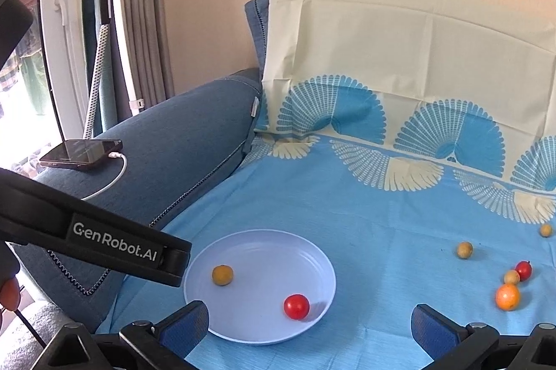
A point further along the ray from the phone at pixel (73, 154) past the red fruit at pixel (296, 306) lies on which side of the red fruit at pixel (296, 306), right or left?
Right.
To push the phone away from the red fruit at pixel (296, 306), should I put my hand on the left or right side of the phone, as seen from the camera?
Right.
